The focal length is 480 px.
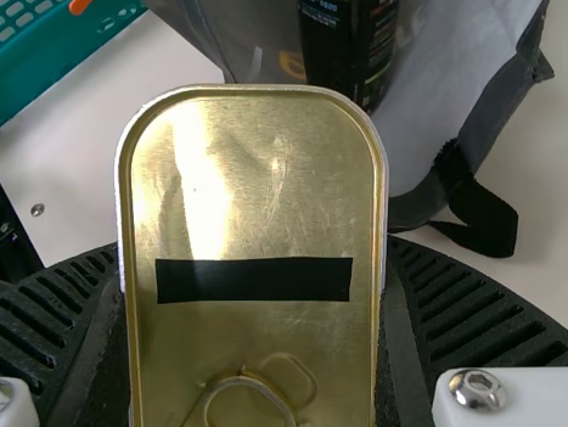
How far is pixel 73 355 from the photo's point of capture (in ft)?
0.259

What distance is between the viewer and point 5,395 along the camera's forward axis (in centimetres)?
6.3

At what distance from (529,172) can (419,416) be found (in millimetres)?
336

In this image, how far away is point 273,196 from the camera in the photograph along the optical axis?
0.325 ft

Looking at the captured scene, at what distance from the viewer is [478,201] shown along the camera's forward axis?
1.013 feet

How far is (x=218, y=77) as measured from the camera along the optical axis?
19.18 inches

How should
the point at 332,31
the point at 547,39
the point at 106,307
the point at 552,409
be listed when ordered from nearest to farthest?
1. the point at 552,409
2. the point at 106,307
3. the point at 332,31
4. the point at 547,39

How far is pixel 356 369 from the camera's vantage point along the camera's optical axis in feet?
0.328

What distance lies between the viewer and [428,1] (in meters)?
0.385

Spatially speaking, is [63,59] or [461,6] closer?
[461,6]

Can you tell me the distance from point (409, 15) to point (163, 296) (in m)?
0.372

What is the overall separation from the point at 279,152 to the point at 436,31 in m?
0.313

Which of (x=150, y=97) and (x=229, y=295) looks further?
(x=150, y=97)

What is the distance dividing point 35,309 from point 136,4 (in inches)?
21.54

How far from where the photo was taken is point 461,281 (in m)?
0.095

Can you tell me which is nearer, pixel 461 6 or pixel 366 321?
pixel 366 321

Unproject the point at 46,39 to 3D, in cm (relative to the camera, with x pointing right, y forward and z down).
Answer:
(-25.3, 51.1, -18.5)

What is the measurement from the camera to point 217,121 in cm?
9.8

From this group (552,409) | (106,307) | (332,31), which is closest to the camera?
(552,409)

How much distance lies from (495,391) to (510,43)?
0.268 metres

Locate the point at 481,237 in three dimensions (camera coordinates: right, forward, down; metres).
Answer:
(0.134, 0.322, 0.017)

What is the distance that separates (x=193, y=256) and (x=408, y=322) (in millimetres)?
45

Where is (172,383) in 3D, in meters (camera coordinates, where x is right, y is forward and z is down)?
(-0.024, 0.101, 0.036)
